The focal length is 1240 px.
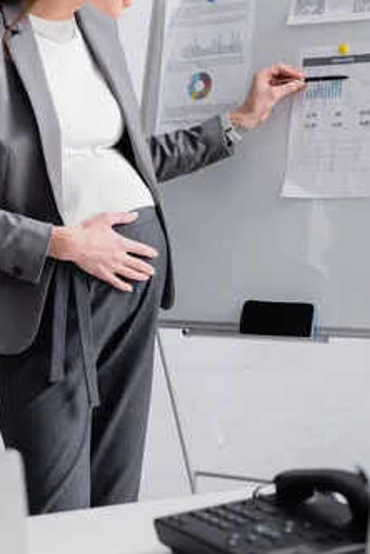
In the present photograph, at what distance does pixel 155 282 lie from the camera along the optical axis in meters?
2.18

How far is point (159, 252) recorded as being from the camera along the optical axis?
7.19ft

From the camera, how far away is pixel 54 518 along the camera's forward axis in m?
1.35

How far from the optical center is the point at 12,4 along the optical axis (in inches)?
82.6

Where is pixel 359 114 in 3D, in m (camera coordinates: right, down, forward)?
(0.32, -0.30, 2.29)

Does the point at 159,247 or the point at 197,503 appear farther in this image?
the point at 159,247

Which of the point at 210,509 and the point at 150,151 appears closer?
the point at 210,509

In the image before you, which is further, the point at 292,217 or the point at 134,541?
the point at 292,217

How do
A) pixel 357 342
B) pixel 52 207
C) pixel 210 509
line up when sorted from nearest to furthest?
pixel 210 509
pixel 52 207
pixel 357 342

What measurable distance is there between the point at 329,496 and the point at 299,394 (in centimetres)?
204

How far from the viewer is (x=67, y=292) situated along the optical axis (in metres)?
2.06

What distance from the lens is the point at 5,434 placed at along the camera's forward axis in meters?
2.11

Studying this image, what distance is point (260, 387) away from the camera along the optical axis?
329cm

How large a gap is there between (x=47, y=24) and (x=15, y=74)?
5.3 inches

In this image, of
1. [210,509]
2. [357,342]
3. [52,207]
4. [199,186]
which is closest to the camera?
[210,509]

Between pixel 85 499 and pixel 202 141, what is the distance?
72 cm

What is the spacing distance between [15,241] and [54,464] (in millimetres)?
377

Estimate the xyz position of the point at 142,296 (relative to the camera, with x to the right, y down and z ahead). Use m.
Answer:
(-0.07, 0.03, 2.17)

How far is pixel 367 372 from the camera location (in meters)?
3.26

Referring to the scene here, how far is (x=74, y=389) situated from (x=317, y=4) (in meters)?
0.89

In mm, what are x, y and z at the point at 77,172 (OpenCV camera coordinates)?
(-183, -177, 2096)

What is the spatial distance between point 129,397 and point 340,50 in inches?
30.2

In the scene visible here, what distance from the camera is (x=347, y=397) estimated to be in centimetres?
327
